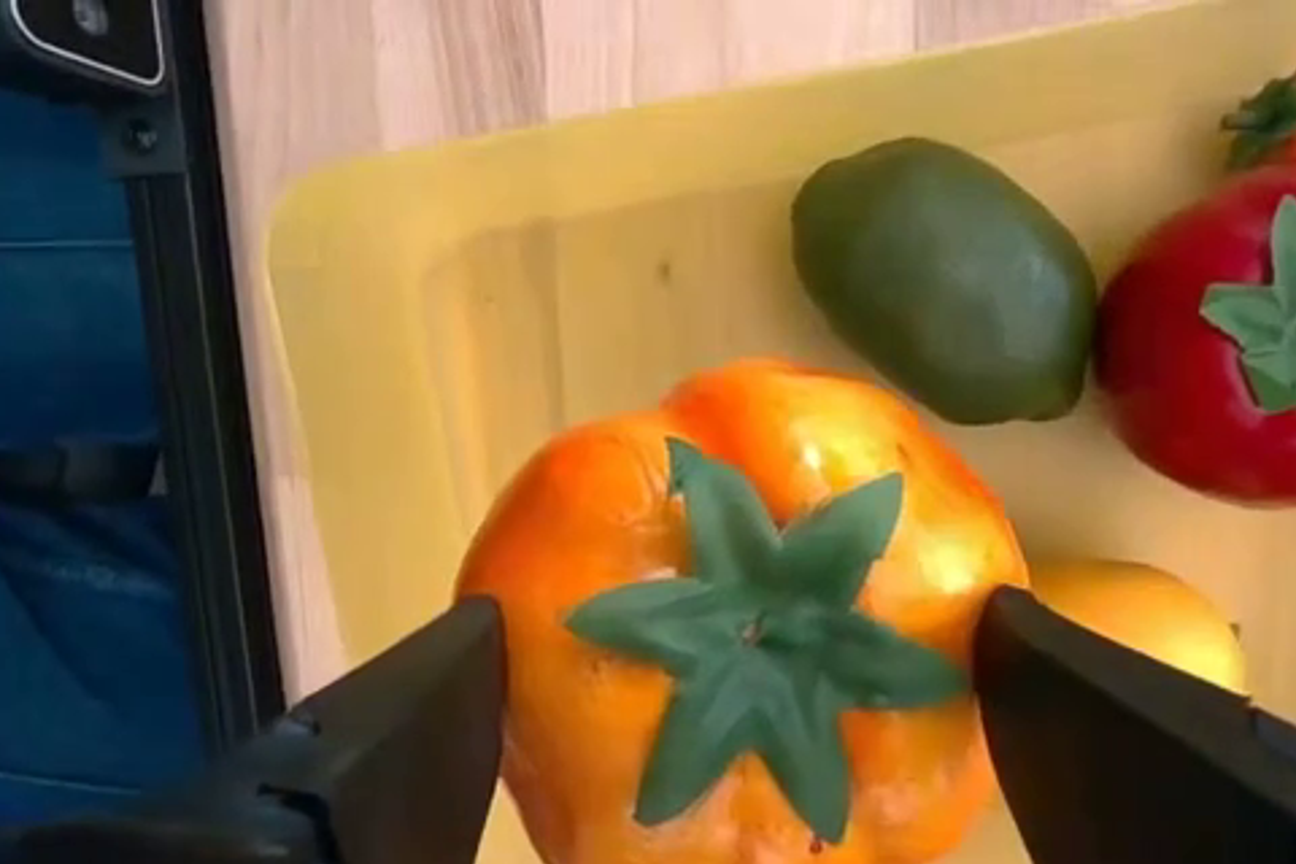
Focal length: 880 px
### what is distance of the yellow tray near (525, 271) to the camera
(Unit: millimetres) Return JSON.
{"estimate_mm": 237}

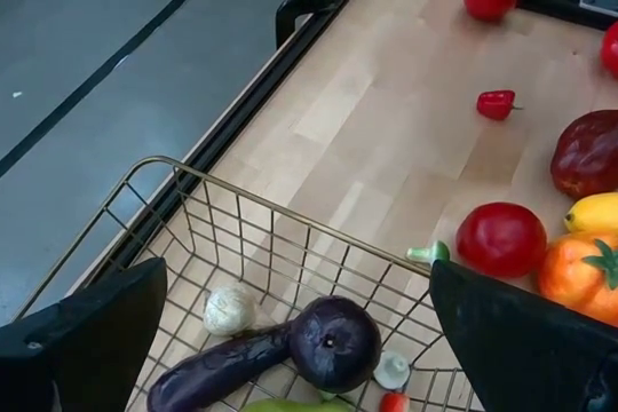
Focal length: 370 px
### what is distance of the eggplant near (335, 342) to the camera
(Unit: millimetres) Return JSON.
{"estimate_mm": 261}

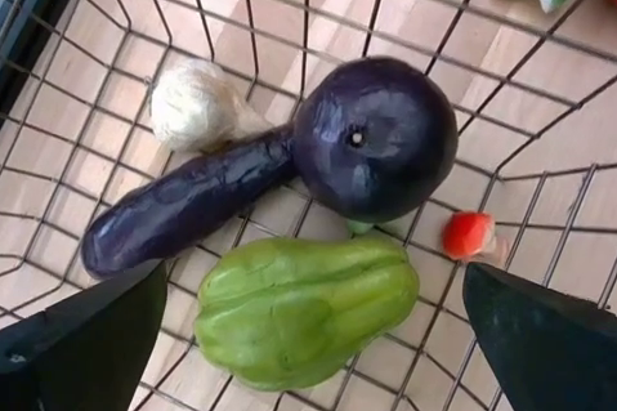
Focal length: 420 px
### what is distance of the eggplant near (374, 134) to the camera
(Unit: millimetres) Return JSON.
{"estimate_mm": 158}

